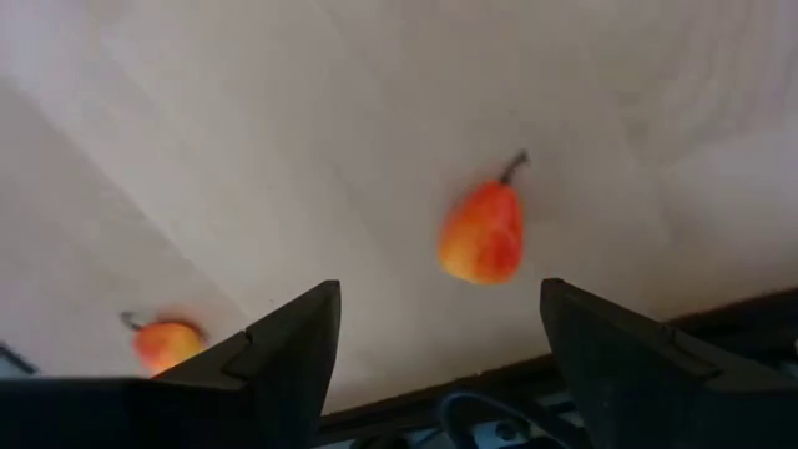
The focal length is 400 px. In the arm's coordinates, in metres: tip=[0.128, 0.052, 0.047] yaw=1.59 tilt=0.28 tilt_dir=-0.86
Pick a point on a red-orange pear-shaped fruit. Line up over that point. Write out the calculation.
Red-orange pear-shaped fruit: pixel (480, 250)
Where the gripper would land: (452, 236)
Offset right in the picture ~ 0.010 m
Offset up in the picture ~ -0.002 m
Picture right, in the arm's axes = (cos(yaw), sin(yaw)) = (cos(1.59), sin(1.59)) = (-0.019, 1.000)
Picture up, in the arm's axes = (-sin(yaw), cos(yaw)) = (-1.000, -0.019)
Move = offset right * picture right + offset up * picture up = 0.010 * (-0.019, 1.000) + (-0.002) * (-1.000, -0.019) = (0.002, 0.010) m
New position = tip + move = (0.128, 0.052) + (0.002, 0.010) = (0.130, 0.062) m
Distance to move = sqrt(0.002**2 + 0.010**2) = 0.010 m
Lined up already (within 0.02 m)? 0.010 < 0.02, so yes
